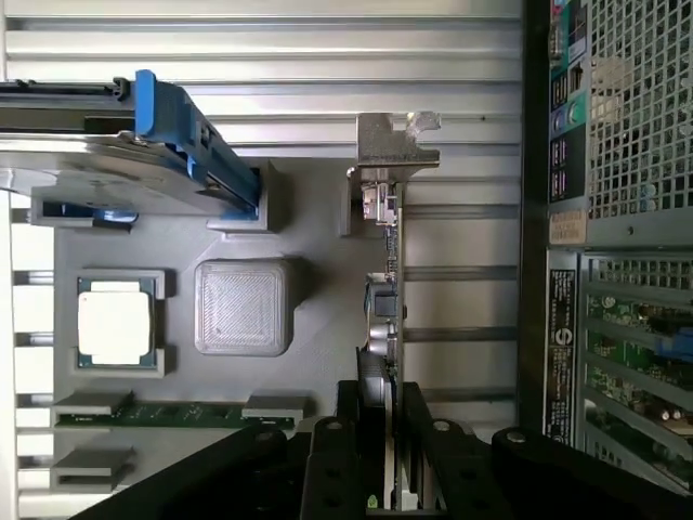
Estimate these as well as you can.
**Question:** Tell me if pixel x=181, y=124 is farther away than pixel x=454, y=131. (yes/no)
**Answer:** no

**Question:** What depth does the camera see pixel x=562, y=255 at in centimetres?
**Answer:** approximately 25 cm

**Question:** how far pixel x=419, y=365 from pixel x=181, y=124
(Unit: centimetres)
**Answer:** approximately 21 cm

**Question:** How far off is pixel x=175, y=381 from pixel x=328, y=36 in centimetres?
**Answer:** approximately 24 cm

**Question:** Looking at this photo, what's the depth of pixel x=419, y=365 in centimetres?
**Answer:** approximately 27 cm

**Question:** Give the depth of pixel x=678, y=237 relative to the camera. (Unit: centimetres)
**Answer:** approximately 15 cm

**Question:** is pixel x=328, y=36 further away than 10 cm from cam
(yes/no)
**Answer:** yes

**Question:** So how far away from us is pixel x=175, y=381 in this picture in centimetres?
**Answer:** approximately 26 cm

